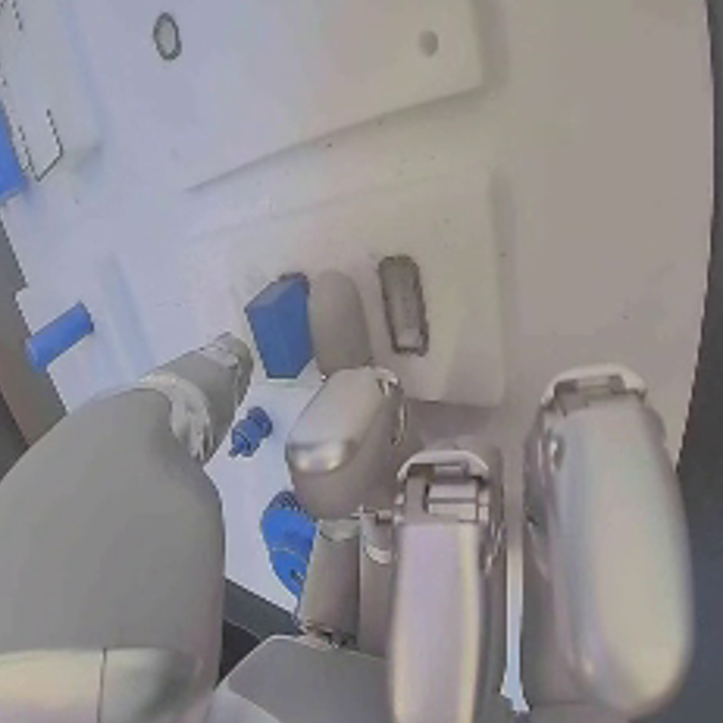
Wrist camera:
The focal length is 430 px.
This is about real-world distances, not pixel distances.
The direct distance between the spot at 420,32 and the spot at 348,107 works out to 24 mm.
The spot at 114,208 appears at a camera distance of 175 mm.
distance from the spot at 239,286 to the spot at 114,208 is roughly 83 mm
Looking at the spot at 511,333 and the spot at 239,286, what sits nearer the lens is the spot at 511,333.
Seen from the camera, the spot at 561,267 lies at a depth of 101 mm.
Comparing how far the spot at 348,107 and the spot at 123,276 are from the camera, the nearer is the spot at 348,107.
